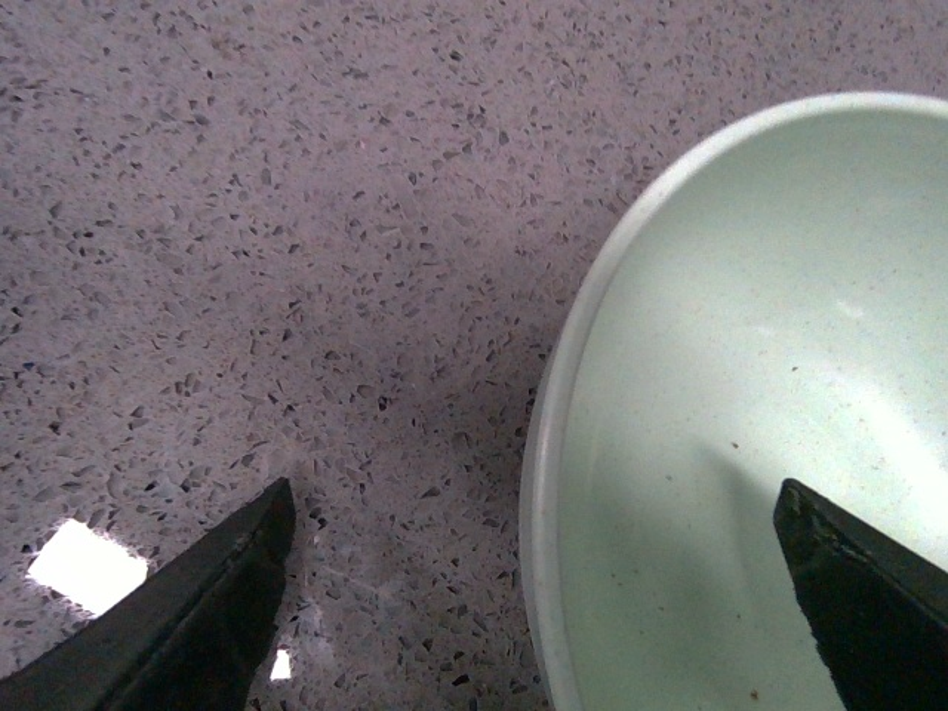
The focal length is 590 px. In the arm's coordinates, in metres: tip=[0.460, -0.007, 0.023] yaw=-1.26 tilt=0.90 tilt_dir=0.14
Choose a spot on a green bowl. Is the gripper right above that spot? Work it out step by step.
Green bowl: pixel (756, 334)
Spot straight below the gripper: (492, 507)
Gap right in the picture ≈ 0.054 m
Gap up in the picture ≈ 0.037 m
Picture right, in the arm's axes = (cos(yaw), sin(yaw)) = (cos(-1.26), sin(-1.26)) = (0.306, -0.952)
Picture up, in the arm's axes = (-sin(yaw), cos(yaw)) = (0.952, 0.306)
Move = gap right × picture right + gap up × picture up = 0.054 × (0.306, -0.952) + 0.037 × (0.952, 0.306) = (0.052, -0.040) m
Target = tip + move = (0.460, -0.007) + (0.052, -0.040) = (0.512, -0.047) m
Length of the move = √(0.052² + (-0.040)²) = 0.066 m
Lined up (within 0.02 m)? 0.066 ≥ 0.02, so no
